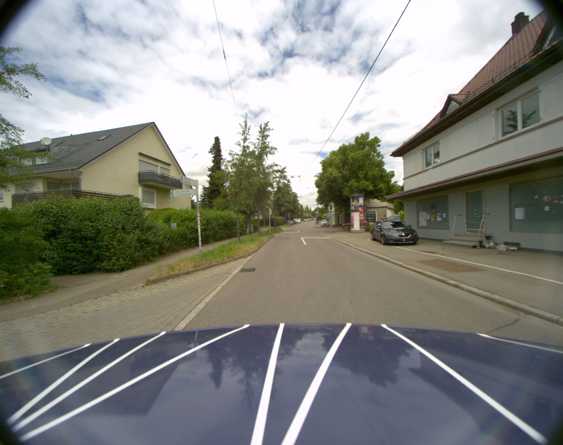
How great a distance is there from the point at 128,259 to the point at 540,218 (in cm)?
1510

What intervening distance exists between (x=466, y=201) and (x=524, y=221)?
2568 mm

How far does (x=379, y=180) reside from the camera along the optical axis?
2269cm

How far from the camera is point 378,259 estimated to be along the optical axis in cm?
857

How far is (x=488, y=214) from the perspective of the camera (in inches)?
340

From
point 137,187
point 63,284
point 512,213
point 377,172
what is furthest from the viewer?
point 377,172

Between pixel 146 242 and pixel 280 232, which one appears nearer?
pixel 146 242

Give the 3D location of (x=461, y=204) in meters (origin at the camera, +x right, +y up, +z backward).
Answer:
(9.05, 1.00, -9.97)

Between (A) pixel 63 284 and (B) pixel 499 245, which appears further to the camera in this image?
(B) pixel 499 245

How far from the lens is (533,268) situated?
591 cm

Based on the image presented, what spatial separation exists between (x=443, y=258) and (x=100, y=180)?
2311cm

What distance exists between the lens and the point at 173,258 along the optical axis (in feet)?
32.9

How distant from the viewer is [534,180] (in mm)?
6957

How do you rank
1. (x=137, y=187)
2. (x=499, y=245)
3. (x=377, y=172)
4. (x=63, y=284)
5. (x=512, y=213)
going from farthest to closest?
(x=377, y=172) → (x=137, y=187) → (x=499, y=245) → (x=512, y=213) → (x=63, y=284)

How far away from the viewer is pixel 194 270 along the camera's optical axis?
255 inches

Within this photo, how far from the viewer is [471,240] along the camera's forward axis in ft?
30.1

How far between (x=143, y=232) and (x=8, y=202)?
1873cm

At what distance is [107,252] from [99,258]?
408 millimetres

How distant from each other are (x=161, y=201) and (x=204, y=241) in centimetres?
1132

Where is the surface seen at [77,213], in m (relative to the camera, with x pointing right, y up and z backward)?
(-9.18, 0.50, -8.84)

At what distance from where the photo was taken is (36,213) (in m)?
8.47

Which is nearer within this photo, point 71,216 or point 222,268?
point 222,268

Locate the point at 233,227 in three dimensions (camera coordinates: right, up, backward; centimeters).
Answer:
(-506, -25, -2025)
